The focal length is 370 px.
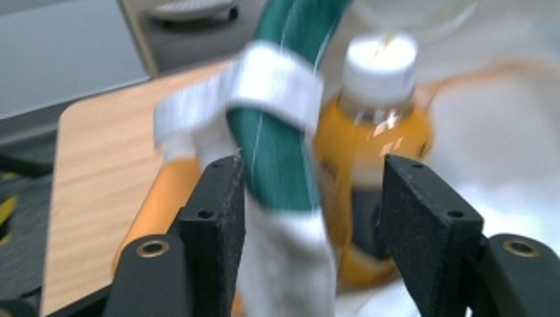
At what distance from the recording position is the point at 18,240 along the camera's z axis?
41.15 inches

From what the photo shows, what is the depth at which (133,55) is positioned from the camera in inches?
53.64

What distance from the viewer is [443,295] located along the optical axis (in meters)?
0.074

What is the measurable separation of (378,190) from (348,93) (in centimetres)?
5.2

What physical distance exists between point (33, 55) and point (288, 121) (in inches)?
55.61

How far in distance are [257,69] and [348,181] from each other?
0.077m

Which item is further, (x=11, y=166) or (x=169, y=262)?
(x=11, y=166)

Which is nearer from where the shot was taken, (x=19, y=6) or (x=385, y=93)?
(x=385, y=93)

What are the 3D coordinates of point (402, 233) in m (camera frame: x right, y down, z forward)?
(0.029, 0.018, 0.088)

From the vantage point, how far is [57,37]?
122.4 centimetres

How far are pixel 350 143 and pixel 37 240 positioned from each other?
1.153 metres

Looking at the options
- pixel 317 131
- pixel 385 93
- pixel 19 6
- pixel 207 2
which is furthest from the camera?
pixel 207 2

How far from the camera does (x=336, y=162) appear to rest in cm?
18.4

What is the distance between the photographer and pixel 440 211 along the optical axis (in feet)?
0.241

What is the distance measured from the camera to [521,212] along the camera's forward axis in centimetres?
24.7

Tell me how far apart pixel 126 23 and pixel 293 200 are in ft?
4.502

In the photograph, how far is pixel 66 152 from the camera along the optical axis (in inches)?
15.03

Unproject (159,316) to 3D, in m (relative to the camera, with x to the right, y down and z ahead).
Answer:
(-0.016, 0.022, 0.050)

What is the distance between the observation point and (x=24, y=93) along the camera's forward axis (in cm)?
130.4

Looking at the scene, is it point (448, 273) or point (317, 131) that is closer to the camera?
point (448, 273)

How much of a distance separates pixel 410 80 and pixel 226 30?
1752mm

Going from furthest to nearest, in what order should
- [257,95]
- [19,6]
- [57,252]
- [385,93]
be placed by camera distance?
[19,6]
[57,252]
[385,93]
[257,95]

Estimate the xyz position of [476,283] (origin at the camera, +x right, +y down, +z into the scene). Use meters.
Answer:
(0.037, 0.023, 0.069)
